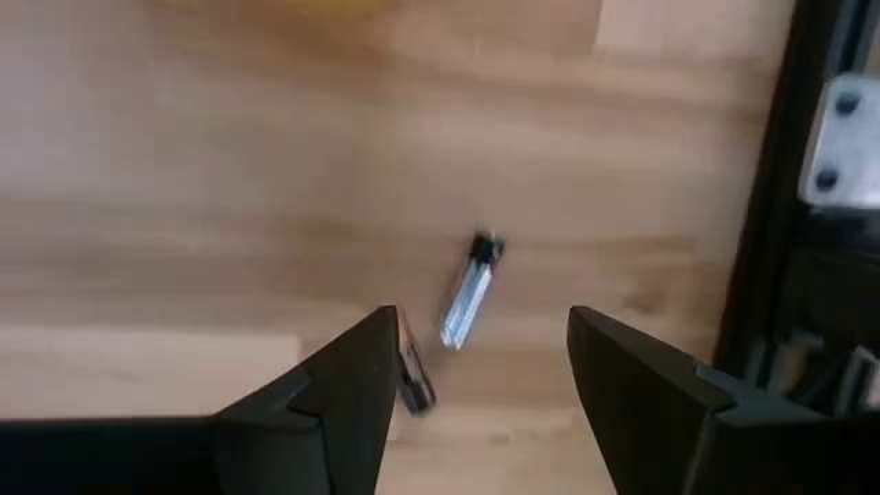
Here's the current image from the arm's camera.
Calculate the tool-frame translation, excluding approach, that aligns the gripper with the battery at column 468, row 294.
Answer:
0.2 centimetres left; 3.3 centimetres down
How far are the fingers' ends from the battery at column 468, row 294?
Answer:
8.9 centimetres
